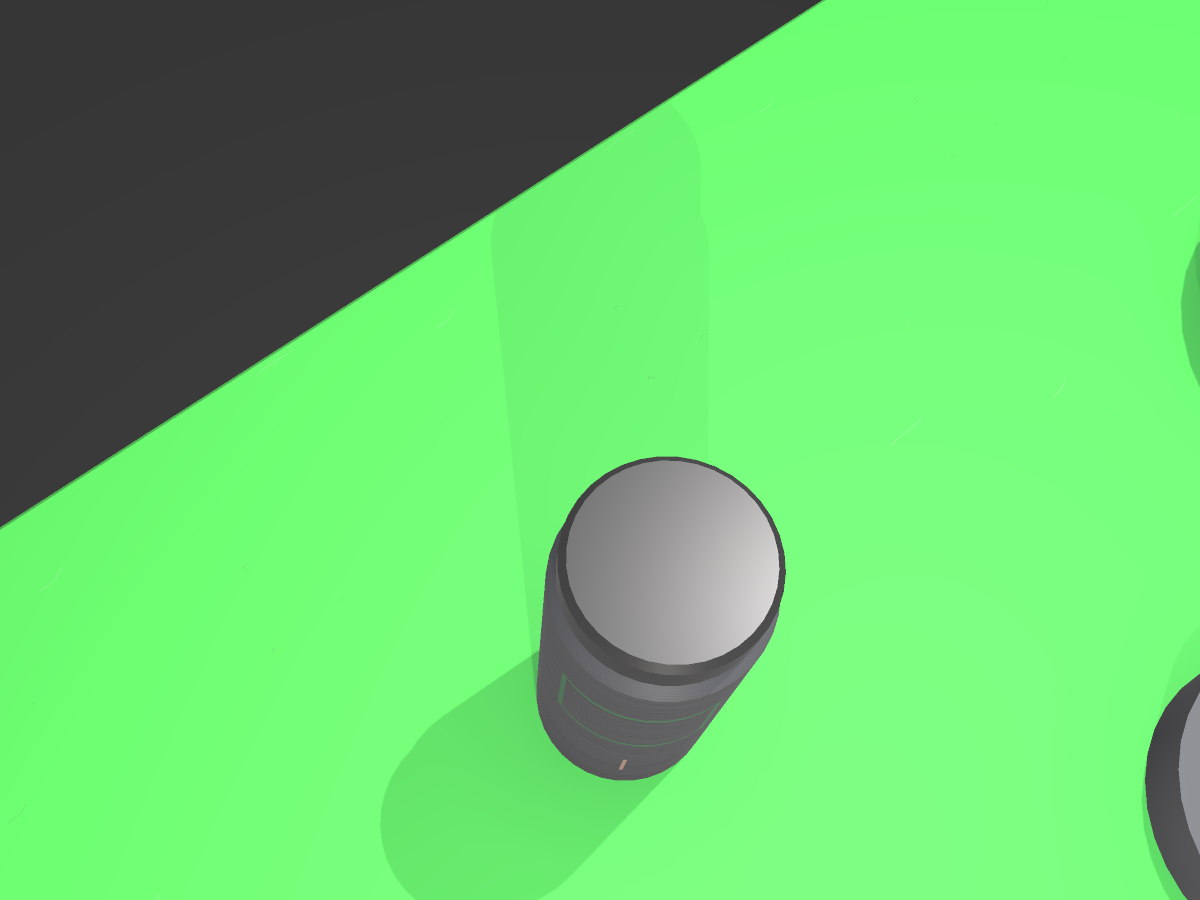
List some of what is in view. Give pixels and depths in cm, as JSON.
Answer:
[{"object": "jar", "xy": [653, 613], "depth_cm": 29.1}]

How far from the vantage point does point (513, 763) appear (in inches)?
16.67

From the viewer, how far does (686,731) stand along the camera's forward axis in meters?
0.350

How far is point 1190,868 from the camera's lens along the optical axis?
41.0 cm

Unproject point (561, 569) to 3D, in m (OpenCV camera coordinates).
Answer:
(-0.009, 0.028, 0.295)

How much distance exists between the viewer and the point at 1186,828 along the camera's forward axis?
0.407 metres

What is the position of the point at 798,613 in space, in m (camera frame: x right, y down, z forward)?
(0.072, 0.059, 0.451)

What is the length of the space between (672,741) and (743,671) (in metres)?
0.061

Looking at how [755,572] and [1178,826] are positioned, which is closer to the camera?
[755,572]

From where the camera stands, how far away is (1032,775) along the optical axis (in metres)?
0.433

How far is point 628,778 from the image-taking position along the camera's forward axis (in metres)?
0.414

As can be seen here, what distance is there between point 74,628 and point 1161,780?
37.7cm

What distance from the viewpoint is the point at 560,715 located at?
37.3 cm

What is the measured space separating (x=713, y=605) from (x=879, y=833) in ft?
0.569

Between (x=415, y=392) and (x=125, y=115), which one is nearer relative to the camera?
(x=415, y=392)

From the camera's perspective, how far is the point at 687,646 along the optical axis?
28.9 cm

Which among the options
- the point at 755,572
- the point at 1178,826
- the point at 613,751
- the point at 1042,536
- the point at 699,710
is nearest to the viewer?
the point at 755,572

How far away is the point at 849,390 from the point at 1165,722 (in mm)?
164
